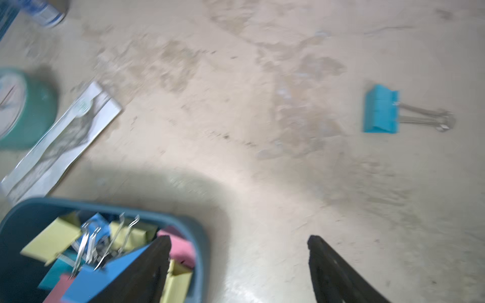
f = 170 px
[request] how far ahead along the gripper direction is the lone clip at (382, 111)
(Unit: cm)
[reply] 13.8 centimeters
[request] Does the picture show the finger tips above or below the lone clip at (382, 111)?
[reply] below
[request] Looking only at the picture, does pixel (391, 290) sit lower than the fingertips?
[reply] yes
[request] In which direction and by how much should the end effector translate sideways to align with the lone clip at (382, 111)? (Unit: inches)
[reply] right 6.6 inches
